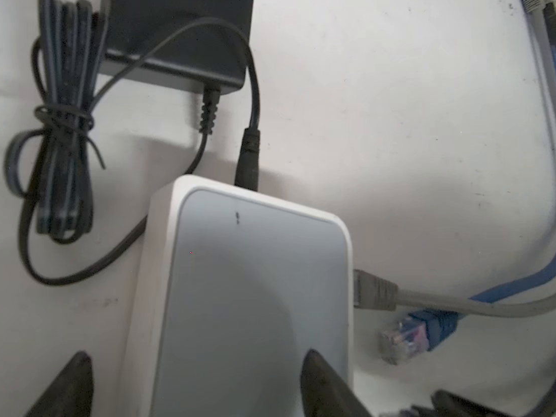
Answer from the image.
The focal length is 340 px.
(1) Which one's further back, point (528, 179) or point (321, 33)?
Solution: The more distant is point (528, 179).
(2) Depth check: which is nearer the camera, point (326, 173) or point (162, 389)?
Solution: Point (162, 389) sits closer.
(3) How far does point (133, 238) lie from the point of view of this shot?
Solution: Its depth is about 10.6 cm.
(4) If I'm looking through this camera, how far away is point (117, 274)?
Solution: The depth is 10.2 cm.
(5) What depth would a depth sensor at the camera report for point (153, 38)?
Solution: I'd estimate 9.3 cm.
(6) Please determine how far apart point (117, 274) and point (326, 173) are.
Solution: Just about 10.3 cm.
